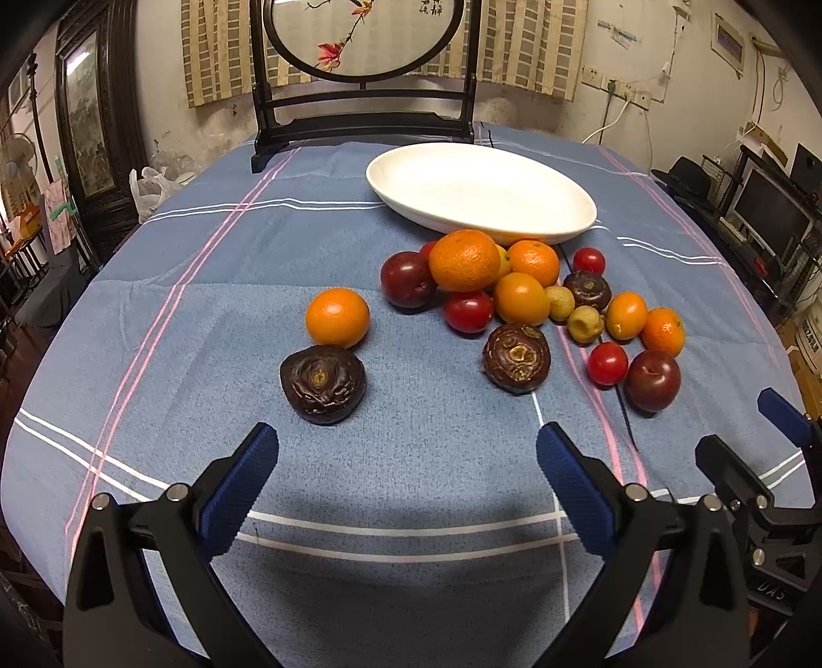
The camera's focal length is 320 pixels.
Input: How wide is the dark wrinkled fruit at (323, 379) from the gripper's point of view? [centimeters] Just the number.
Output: 5
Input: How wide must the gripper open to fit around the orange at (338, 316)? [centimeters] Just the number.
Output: 4
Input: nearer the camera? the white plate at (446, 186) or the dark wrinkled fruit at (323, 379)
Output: dark wrinkled fruit
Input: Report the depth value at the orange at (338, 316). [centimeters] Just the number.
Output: 18
